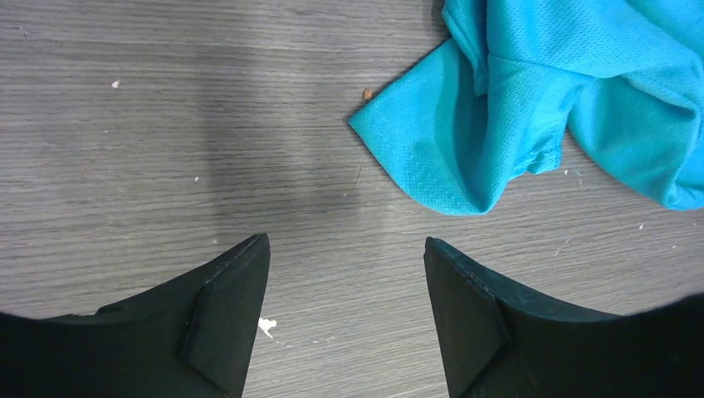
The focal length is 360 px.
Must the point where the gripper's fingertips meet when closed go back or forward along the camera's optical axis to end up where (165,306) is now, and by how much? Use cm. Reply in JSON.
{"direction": "back", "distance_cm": 7.4}

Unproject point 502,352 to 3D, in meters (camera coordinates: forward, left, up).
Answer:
(0.074, -0.031, -0.032)

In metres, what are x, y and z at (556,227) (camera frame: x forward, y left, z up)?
(0.231, -0.132, -0.018)

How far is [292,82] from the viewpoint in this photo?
0.154 meters

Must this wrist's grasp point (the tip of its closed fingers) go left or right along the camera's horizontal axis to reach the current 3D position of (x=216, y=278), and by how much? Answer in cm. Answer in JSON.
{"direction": "left", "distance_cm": 3.3}

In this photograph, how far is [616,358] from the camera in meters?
0.047

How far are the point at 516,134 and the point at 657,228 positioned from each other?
0.197m

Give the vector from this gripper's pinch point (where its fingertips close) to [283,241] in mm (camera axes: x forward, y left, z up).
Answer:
(25, 30, -2)

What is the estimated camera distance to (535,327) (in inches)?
2.41

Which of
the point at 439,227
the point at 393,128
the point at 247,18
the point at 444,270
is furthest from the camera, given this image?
the point at 439,227

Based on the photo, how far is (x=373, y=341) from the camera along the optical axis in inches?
8.30

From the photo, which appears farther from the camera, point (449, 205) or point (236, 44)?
point (449, 205)

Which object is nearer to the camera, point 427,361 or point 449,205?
point 449,205

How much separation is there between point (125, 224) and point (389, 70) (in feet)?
0.438

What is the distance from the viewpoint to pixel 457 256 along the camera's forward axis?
0.117 metres

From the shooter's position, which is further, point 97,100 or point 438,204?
point 438,204

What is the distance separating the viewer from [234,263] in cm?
10.9

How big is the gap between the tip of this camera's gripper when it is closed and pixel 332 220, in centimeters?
3.1

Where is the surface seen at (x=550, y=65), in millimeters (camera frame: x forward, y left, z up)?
(146, -81, 55)

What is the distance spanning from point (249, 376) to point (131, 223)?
0.102m

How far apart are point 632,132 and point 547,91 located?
2.74 inches

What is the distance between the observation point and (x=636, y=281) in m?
0.277

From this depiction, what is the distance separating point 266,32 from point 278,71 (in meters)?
0.016

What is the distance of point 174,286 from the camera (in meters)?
0.091

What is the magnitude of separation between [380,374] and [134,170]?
177 mm

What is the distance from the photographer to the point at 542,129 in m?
0.178

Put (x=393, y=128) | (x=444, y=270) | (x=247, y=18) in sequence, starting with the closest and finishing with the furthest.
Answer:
(x=444, y=270) < (x=247, y=18) < (x=393, y=128)
